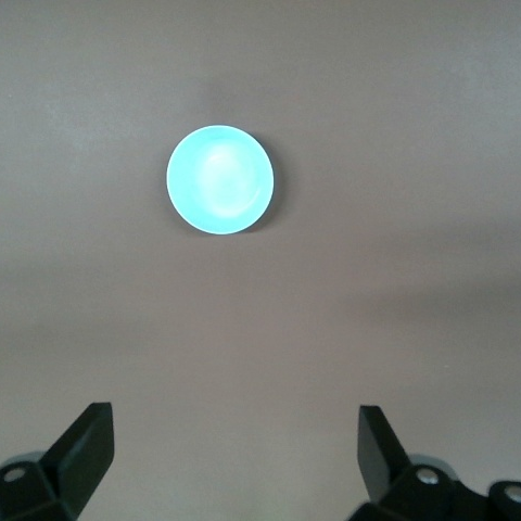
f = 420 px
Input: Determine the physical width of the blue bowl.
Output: 11.9 centimeters
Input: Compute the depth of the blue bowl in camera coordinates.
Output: 50.8 centimeters
